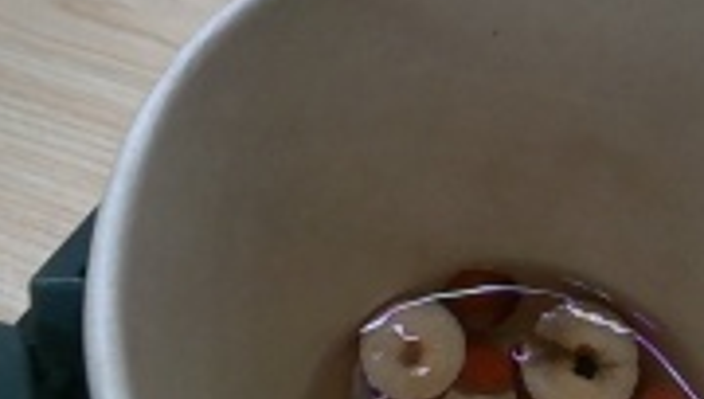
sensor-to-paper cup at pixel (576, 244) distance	12.3 cm
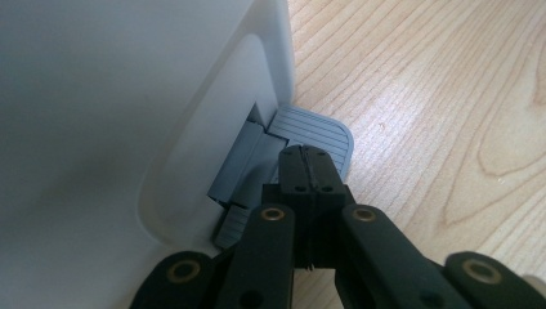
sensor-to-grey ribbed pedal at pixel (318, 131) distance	12.2 cm
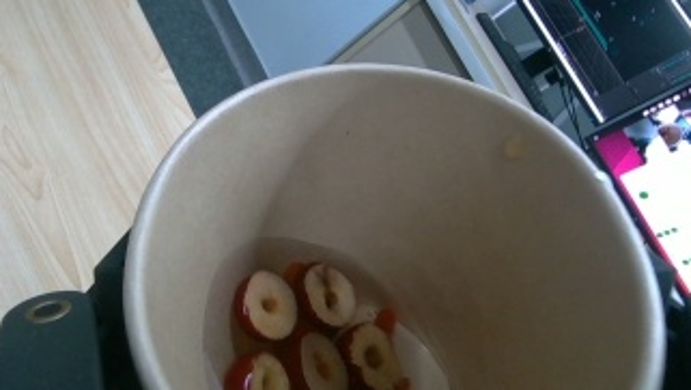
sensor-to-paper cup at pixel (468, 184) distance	9.7 cm
